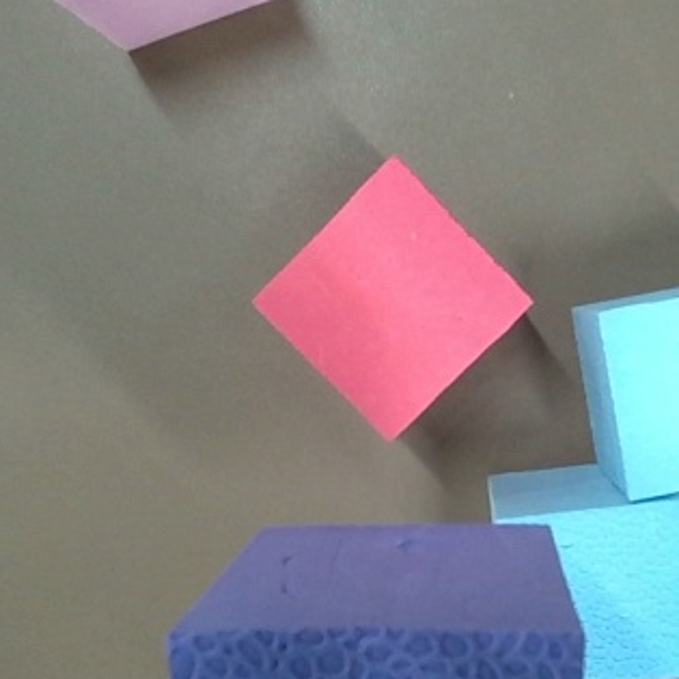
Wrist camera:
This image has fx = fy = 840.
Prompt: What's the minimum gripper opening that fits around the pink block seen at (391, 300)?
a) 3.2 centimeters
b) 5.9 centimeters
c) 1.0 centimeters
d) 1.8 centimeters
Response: b

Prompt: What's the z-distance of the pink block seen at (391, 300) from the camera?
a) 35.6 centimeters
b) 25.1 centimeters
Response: b

